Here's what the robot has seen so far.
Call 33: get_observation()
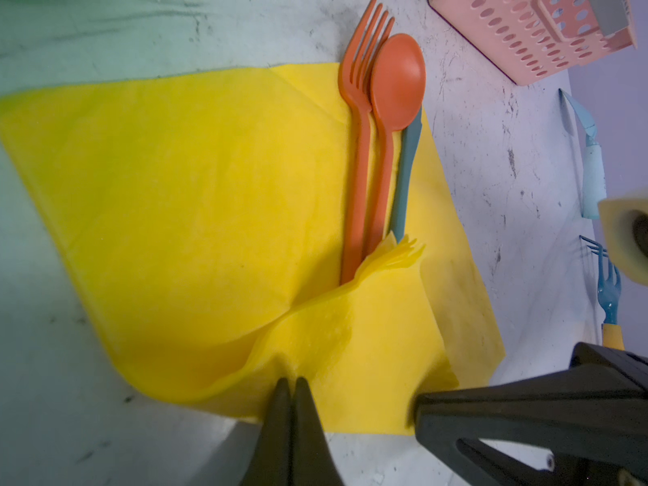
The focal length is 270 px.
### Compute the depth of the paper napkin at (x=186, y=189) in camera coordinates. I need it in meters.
~0.081 metres

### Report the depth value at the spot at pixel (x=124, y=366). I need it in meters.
~0.068 metres

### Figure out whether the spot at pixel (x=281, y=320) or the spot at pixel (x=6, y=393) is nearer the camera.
the spot at pixel (x=6, y=393)

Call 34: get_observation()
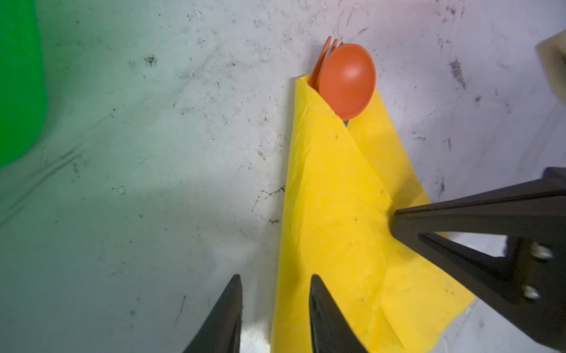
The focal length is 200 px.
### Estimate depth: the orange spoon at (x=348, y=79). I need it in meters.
~0.136 metres

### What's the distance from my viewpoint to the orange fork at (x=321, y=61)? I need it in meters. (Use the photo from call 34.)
~0.144 metres

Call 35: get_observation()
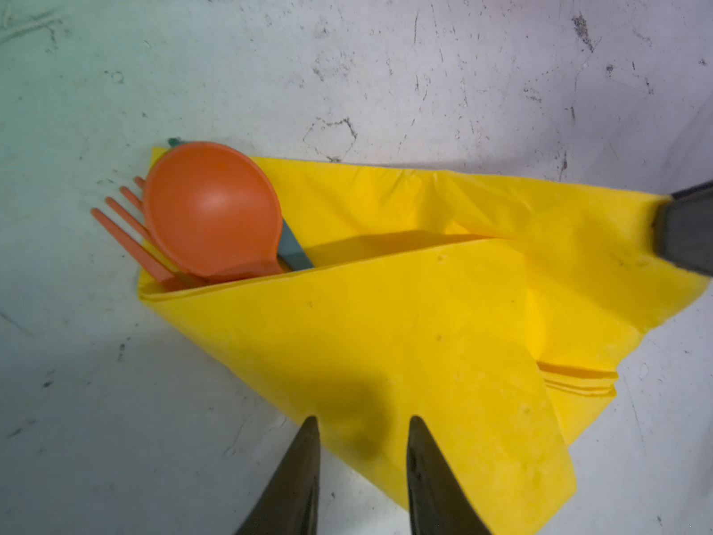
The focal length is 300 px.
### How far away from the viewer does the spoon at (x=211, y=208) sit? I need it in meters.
~0.103 metres

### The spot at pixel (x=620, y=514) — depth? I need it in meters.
~0.153 metres

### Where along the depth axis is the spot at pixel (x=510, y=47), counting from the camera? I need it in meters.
~0.183 metres

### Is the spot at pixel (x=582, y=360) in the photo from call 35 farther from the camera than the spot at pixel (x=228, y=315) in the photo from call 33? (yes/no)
yes

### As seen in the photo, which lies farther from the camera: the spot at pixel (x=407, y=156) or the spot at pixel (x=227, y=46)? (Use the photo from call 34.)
the spot at pixel (x=407, y=156)

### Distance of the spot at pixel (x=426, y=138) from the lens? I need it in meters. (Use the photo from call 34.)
~0.168 metres

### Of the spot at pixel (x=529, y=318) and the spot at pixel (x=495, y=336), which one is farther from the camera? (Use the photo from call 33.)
the spot at pixel (x=529, y=318)

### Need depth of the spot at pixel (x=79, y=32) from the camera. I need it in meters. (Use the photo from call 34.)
~0.109 metres

